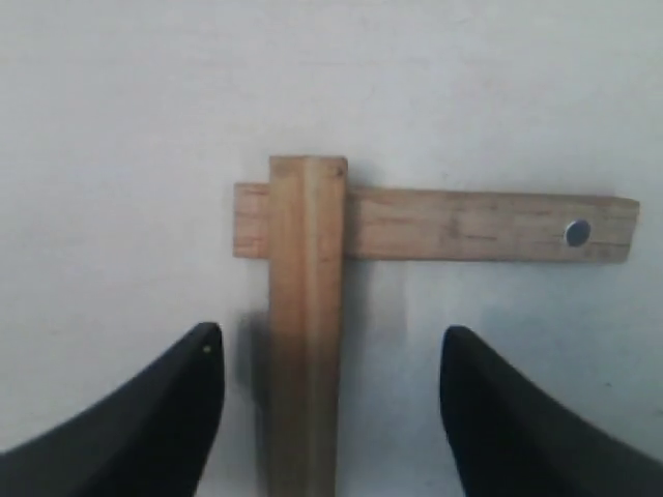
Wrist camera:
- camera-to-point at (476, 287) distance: 15.0cm
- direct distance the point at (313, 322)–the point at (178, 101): 6.5cm
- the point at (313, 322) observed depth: 11.7cm
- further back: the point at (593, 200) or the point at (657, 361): the point at (657, 361)
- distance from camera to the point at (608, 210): 13.4cm
